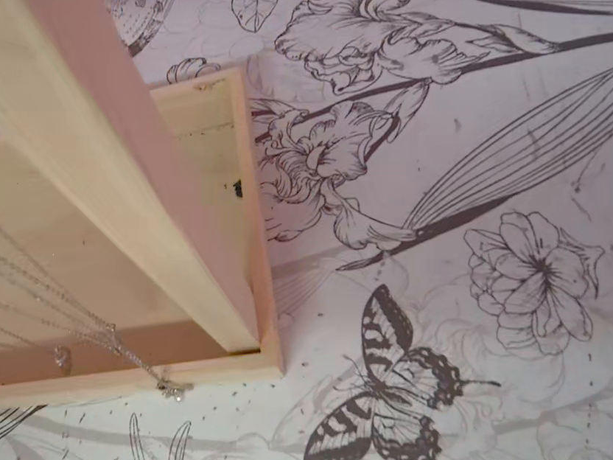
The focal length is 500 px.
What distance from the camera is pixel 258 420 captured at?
0.243 meters

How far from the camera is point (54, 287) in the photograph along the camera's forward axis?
272 millimetres

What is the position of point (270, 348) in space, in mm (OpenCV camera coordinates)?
(-17, 49, 219)

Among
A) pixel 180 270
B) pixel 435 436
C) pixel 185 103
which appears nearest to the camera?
pixel 180 270

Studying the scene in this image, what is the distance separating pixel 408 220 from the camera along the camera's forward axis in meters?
0.278

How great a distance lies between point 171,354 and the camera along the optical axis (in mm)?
255

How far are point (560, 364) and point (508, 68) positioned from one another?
0.146 meters

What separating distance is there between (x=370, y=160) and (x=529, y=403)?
0.436 ft

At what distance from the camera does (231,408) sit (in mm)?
246

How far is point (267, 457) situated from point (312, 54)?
0.713ft

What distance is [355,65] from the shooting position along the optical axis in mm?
314

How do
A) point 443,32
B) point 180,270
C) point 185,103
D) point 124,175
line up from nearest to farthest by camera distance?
point 124,175 < point 180,270 < point 185,103 < point 443,32

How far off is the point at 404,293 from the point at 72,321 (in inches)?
7.15

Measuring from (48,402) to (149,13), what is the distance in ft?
0.818

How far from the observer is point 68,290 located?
0.271 metres

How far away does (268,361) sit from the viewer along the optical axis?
218 mm

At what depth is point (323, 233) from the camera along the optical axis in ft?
0.911

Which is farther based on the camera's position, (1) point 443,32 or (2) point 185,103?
(1) point 443,32

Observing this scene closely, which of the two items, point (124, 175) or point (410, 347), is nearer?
point (124, 175)

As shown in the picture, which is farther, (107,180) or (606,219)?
(606,219)

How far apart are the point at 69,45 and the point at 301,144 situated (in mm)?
237

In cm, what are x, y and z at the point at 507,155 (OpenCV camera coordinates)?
(9.5, -3.3, 28.8)

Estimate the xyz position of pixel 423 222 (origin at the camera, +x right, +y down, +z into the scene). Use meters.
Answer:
(0.055, -0.002, 0.277)
